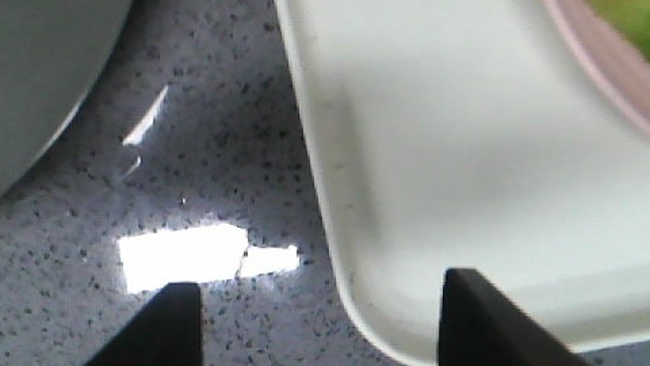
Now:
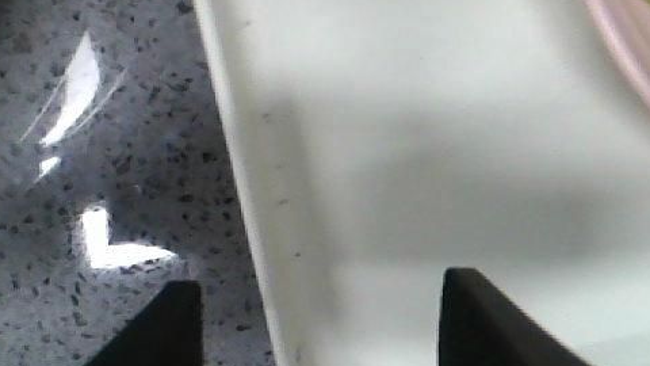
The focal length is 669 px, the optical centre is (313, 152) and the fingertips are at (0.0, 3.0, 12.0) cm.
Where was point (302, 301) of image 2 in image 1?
[353, 240]
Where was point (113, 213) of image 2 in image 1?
[213, 175]
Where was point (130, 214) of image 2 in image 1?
[226, 176]
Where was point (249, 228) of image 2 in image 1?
[317, 183]
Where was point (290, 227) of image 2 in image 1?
[344, 185]
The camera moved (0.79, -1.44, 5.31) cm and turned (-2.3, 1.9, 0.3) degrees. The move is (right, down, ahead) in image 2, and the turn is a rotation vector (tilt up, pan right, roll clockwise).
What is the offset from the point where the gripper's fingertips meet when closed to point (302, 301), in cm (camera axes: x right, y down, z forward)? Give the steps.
In image 1: (353, 240)
Lens distortion: small
With the camera's turn undone = (353, 240) rotated by (2.3, -1.9, -0.3) degrees = (331, 213)
Parallax in y = 213 - 301 = -88 px
Pixels from centre = 213 - 152 = 61 px
Depth = (focal length × move down - pixels from centre × move ahead) / parallax = (669 × (-1.44) - 61 × 5.31) / (-88) = (-963.36 - 323.91) / (-88) = -1287.27 / (-88) = 14.6 cm
Right of the camera = (x - centre x) × depth / focal length = (302 - 313) × 14.6 / 669 = -0.2 cm
Down from the camera = (y - centre y) × depth / focal length = (301 - 152) × 14.6 / 669 = 3.3 cm
From the fingertips = (right, down, depth) - fingertips = (-0.2, 3.3, 14.6) - (0.0, 3.0, 12.0) = (-0.2, 0.3, 2.6) cm
Between the fingers? no
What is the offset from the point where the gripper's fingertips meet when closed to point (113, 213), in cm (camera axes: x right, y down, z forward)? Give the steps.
In image 1: (213, 175)
Lens distortion: small
With the camera's turn undone = (213, 175) rotated by (2.3, -1.9, -0.3) degrees = (190, 149)
Parallax in x = 190 - 113 = 77 px
Pixels from centre = 190 - 313 = -123 px
Depth = (focal length × move right - pixels from centre × move ahead) / parallax = (669 × 0.79 - (-123) × 5.31) / 77 = (528.51 - (-653.13)) / 77 = 1181.64 / 77 = 15.3 cm
Right of the camera = (x - centre x) × depth / focal length = (113 - 313) × 15.3 / 669 = -4.6 cm
Down from the camera = (y - centre y) × depth / focal length = (213 - 152) × 15.3 / 669 = 1.4 cm
From the fingertips = (right, down, depth) - fingertips = (-4.6, 1.4, 15.3) - (0.0, 3.0, 12.0) = (-4.6, -1.6, 3.3) cm
Between the fingers? no
